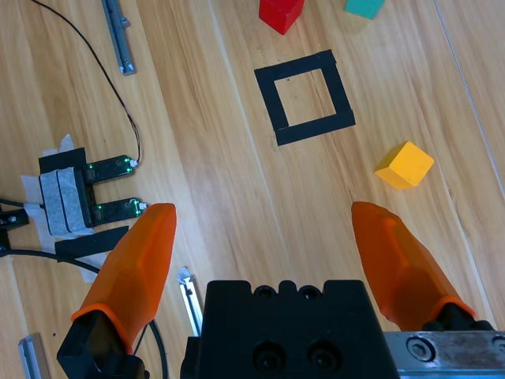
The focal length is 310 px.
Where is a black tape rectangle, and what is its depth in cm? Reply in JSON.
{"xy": [304, 95], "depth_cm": 38.8}
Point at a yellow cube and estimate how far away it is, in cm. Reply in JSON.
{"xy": [404, 165], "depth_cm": 34.3}
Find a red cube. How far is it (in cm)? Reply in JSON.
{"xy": [280, 13], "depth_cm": 35.8}
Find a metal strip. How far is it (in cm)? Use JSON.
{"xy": [117, 35], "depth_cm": 37.2}
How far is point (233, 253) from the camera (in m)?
0.37
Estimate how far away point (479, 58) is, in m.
0.40
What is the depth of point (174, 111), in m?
0.38
